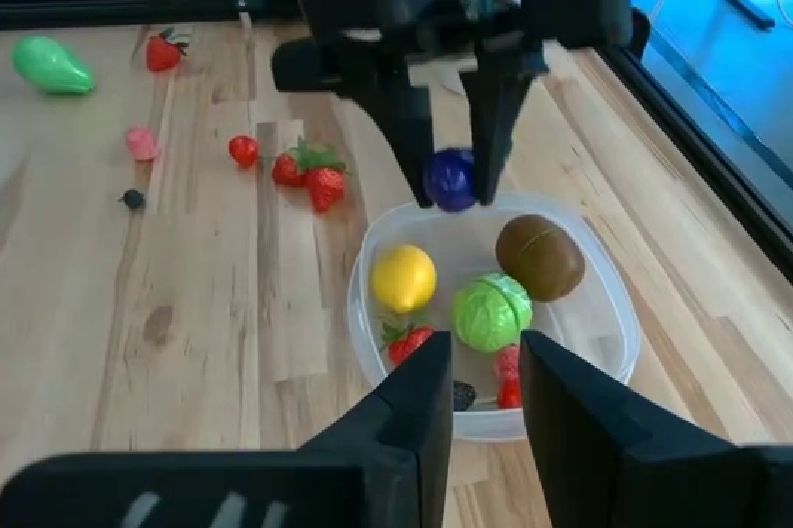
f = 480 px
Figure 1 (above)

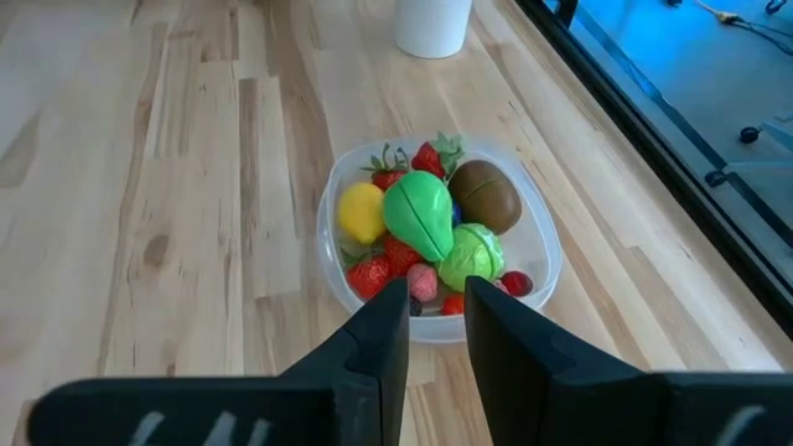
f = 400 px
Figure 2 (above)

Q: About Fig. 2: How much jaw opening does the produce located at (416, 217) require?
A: 57 mm
